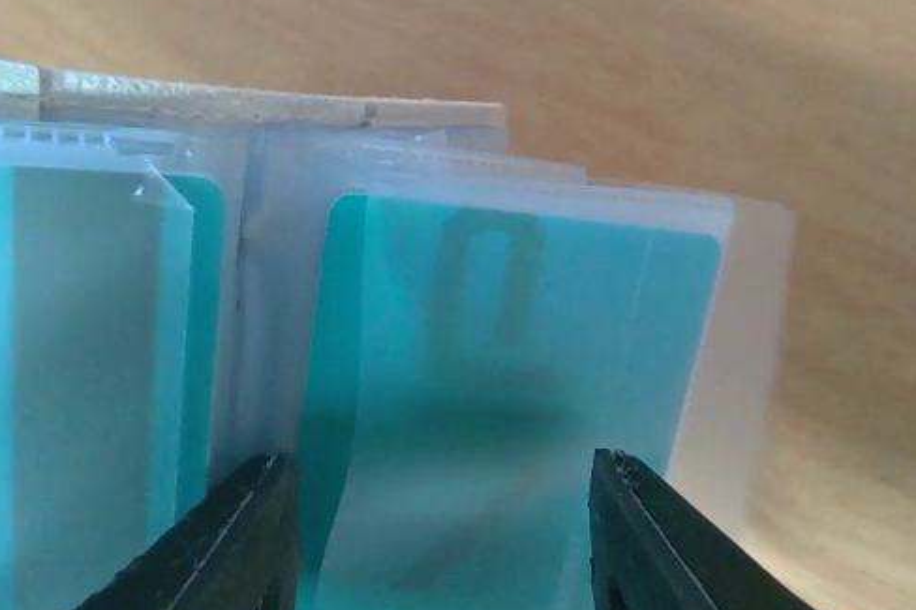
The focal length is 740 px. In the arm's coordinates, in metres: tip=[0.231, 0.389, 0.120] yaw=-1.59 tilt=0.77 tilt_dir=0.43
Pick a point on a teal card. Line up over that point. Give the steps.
Teal card: at (492, 344)
Spot straight below the gripper: (449, 495)
Error right in the image ≈ 0.008 m
Error up in the image ≈ 0.019 m
Image right, in the arm's axes = (cos(yaw), sin(yaw)) = (cos(-1.59), sin(-1.59)) = (-0.019, -1.000)
Image up, in the arm's axes = (-sin(yaw), cos(yaw)) = (1.000, -0.019)
Move = error right * image right + error up * image up = 0.008 * (-0.019, -1.000) + 0.019 * (1.000, -0.019) = (0.019, -0.008) m
New position = tip + move = (0.231, 0.389) + (0.019, -0.008) = (0.250, 0.381) m
Distance to move = sqrt(0.019^2 + (-0.008)^2) = 0.021 m
Lined up before the move (within 0.02 m)? 0.021 >= 0.02, so no
